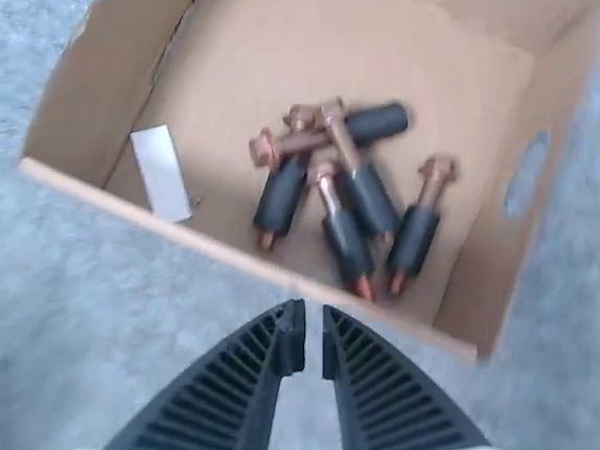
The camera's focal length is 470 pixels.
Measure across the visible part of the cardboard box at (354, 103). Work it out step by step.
Physical size ≈ 20.0 cm
Opposite edges: (89, 9), (553, 174)
Apparent size = √((553 − 89)² + (174 − 9)²) = 492 px
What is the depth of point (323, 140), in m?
0.235
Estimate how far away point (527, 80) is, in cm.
27.1
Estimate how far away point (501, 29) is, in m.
0.267
